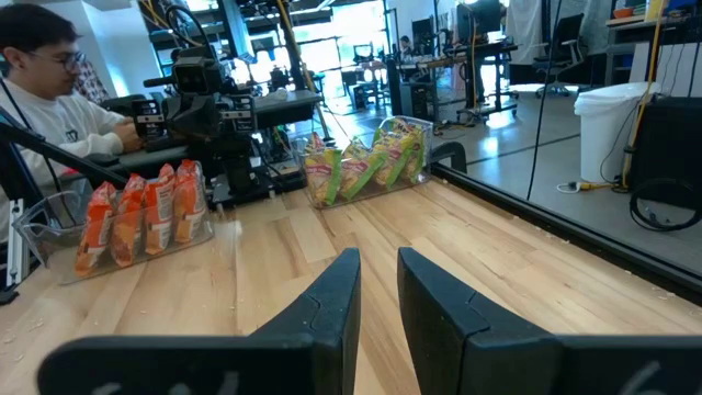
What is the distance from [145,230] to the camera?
555 mm

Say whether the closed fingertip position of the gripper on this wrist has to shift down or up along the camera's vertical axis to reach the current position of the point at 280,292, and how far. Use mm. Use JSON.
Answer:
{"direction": "down", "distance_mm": 92}

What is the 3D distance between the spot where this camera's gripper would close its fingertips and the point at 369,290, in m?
0.30

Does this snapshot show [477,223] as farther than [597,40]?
No

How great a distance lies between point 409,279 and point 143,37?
17.616 ft

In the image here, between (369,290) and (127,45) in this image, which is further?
(127,45)

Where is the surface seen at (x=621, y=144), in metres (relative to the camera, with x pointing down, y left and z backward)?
(-0.380, -1.849, -2.368)

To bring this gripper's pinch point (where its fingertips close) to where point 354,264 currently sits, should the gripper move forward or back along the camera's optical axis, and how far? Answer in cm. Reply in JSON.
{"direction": "back", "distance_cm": 1.8}

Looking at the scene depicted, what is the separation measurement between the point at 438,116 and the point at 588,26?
6.386 feet

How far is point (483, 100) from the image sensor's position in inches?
183.47

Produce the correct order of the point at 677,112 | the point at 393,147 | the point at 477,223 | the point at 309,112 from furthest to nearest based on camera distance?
1. the point at 677,112
2. the point at 309,112
3. the point at 393,147
4. the point at 477,223

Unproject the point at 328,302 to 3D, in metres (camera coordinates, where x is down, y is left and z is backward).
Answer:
(0.020, 0.004, -0.070)

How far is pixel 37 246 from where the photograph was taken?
0.50 meters

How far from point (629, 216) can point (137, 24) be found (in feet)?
17.39

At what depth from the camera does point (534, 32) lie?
4200 millimetres

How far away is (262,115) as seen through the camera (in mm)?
1055

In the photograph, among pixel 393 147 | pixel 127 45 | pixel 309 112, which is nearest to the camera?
pixel 393 147

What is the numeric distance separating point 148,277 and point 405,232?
37.7cm

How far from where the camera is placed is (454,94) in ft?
15.74

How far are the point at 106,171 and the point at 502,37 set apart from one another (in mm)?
4464

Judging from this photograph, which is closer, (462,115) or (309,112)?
(309,112)

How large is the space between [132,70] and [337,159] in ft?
16.21

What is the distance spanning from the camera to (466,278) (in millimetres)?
392

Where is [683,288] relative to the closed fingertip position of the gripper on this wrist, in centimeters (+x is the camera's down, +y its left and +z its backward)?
(6.0, -29.2, -20.6)

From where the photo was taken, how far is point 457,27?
4080mm

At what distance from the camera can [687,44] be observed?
91.13 inches

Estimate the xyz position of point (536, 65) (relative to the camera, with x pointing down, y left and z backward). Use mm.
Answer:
(-1647, -2306, -4283)
